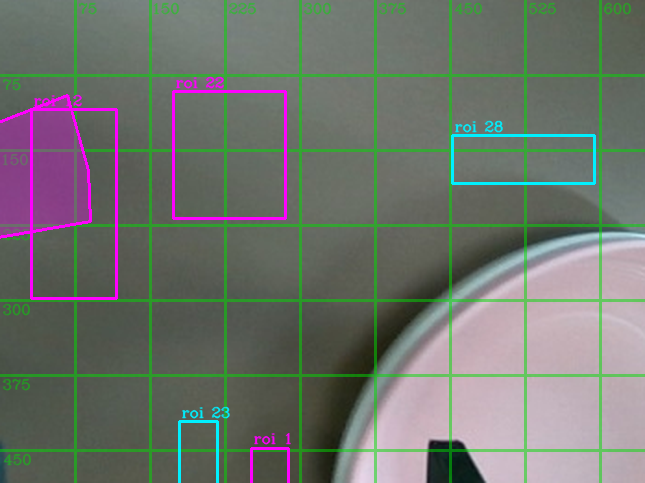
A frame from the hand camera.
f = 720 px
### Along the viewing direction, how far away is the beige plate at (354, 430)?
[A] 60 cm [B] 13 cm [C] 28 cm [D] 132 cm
C

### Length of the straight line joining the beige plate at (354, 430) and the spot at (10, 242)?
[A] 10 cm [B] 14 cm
B

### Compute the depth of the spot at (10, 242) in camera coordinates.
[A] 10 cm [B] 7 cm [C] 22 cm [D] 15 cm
C

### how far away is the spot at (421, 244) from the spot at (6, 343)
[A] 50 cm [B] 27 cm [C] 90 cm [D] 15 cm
D

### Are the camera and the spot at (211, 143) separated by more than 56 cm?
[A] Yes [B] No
B

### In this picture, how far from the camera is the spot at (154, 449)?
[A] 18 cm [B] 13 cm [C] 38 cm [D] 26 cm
D

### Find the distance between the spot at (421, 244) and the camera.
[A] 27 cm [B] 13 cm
A

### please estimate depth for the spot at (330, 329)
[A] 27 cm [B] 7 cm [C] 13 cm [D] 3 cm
A

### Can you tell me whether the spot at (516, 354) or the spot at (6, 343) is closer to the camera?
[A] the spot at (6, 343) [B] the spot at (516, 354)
A

